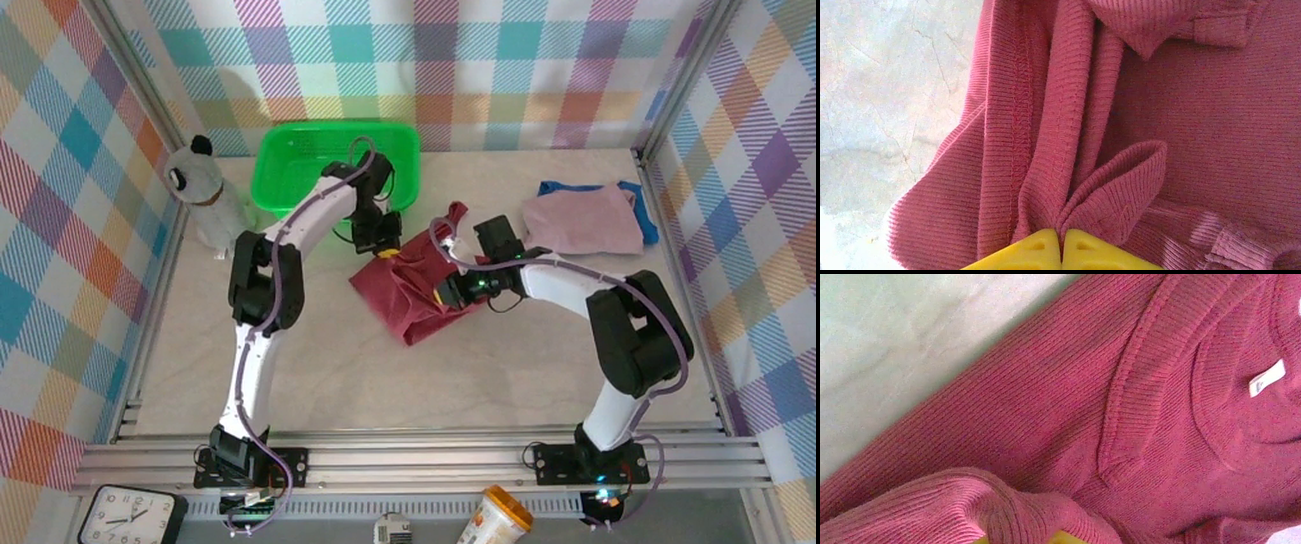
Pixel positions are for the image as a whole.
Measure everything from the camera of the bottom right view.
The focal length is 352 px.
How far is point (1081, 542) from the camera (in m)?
0.080
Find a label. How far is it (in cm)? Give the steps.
Position in the image: (1266, 379)
Endpoints: (1249, 390), (1284, 366)
Apparent size = sqrt((1284 - 1249)^2 + (390 - 366)^2) = 42 px
True size: about 2.2 cm
Depth = focal length * true size / apparent size = 352 * 2.2 / 42 = 18.4 cm
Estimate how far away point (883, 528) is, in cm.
11.8
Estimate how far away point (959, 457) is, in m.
0.131
